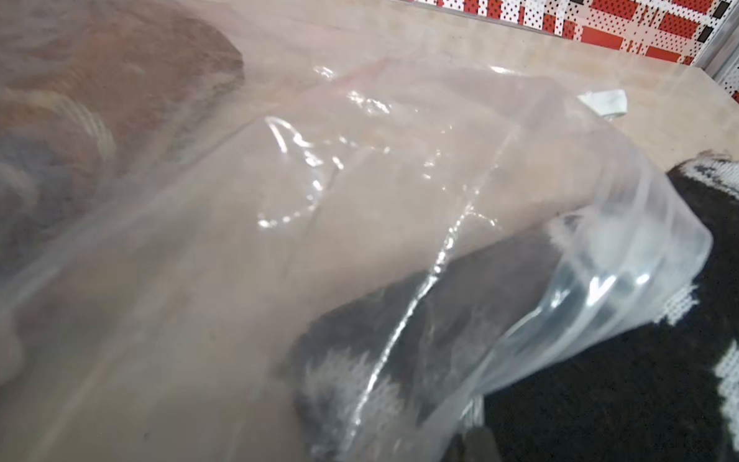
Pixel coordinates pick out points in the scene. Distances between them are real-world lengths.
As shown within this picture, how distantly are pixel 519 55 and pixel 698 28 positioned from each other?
37.2 cm

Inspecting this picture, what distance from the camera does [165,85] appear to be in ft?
0.639

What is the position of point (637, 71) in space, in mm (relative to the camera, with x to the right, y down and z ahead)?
(329, -184, 452)

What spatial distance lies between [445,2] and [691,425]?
0.483 m

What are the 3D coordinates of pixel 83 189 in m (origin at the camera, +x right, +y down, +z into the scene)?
(-0.091, -0.013, 0.160)

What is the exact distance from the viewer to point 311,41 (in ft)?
1.081

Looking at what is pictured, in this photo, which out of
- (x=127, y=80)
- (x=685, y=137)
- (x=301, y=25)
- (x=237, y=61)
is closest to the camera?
(x=127, y=80)

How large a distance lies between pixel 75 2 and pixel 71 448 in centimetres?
16.1

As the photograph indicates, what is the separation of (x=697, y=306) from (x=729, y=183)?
12.7cm

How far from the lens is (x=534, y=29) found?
1.662 ft

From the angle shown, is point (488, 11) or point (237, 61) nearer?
point (237, 61)

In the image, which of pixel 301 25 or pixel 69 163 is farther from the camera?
pixel 301 25

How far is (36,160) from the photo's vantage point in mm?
153

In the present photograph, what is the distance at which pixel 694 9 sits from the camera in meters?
0.502

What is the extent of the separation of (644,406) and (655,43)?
0.624 metres

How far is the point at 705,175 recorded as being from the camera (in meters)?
0.216

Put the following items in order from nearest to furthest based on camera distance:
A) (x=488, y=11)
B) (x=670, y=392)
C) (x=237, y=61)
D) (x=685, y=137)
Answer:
(x=670, y=392) → (x=237, y=61) → (x=685, y=137) → (x=488, y=11)

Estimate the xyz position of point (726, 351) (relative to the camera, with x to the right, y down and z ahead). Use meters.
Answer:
(0.127, 0.041, 0.127)

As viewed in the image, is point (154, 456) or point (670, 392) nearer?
point (670, 392)

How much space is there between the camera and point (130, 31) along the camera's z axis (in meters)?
0.200

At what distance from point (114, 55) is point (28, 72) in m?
0.028

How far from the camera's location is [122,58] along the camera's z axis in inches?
7.46

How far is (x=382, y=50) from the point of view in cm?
34.3
